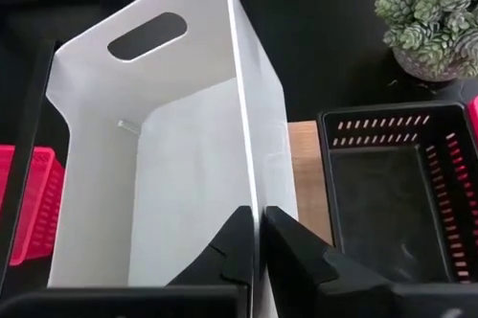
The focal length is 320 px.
If this photo were flipped horizontally, which side would the black basket @ (417, 225) be on, right or left? left
Which way should the wrist camera pan, left or right, to bring the green plant to the middle of the image? right
